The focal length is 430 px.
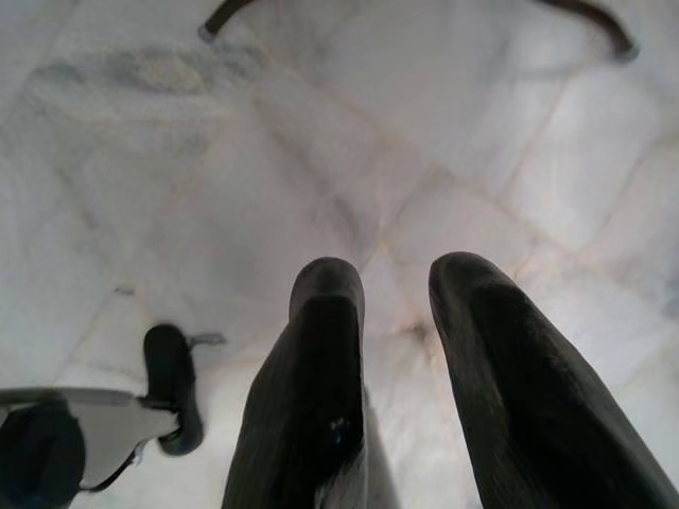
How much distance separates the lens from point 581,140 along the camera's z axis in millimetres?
638

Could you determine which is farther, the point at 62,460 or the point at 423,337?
the point at 423,337

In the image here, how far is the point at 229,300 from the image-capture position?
66.0 cm

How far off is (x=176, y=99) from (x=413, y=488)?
0.705 metres

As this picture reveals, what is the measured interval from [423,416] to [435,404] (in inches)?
0.98

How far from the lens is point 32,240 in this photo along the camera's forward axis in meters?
0.686

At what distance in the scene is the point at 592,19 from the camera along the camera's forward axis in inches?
21.74

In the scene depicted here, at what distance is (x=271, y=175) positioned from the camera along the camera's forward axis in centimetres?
66.4

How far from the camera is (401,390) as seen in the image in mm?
642

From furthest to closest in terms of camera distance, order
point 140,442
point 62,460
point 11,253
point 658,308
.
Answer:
point 11,253 > point 658,308 > point 140,442 > point 62,460

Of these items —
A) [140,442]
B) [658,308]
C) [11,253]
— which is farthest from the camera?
[11,253]

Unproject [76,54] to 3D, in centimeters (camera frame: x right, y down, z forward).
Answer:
(-43.1, -31.9, 69.4)

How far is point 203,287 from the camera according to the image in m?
0.663

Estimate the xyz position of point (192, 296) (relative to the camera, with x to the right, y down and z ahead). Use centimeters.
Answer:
(-23.0, 7.3, 66.3)

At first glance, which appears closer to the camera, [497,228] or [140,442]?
[140,442]

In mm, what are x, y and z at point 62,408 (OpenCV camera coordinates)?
(-234, 134, 356)

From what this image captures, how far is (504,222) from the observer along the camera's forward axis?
0.641 metres

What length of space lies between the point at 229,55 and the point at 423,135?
0.332 m

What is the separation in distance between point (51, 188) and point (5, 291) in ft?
0.596

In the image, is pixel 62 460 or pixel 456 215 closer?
pixel 62 460

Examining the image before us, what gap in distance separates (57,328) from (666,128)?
38.80 inches

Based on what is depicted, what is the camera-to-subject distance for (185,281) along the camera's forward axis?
66.5 centimetres

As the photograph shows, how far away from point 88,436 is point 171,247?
0.337 metres
